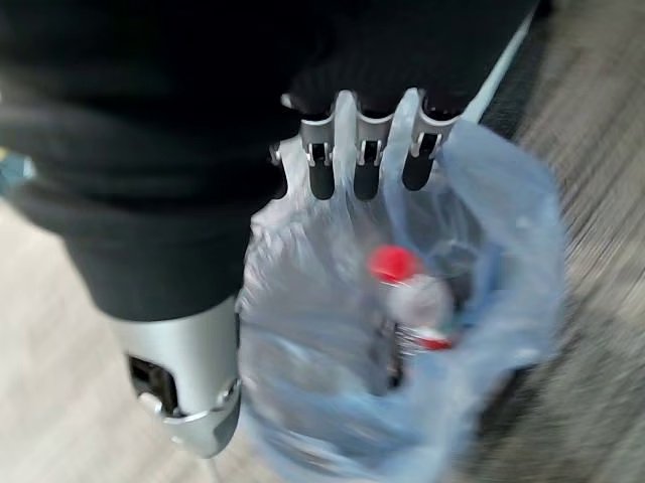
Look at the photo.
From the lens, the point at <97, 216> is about 9.8 cm away.
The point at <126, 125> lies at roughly 5.6 cm from the camera.
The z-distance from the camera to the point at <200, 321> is 14.5 cm.
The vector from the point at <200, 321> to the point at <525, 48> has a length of 71.4 cm.
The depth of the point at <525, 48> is 55.3 cm.
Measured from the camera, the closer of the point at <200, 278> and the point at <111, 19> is the point at <111, 19>.
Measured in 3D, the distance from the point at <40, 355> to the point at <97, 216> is 94.4 cm.
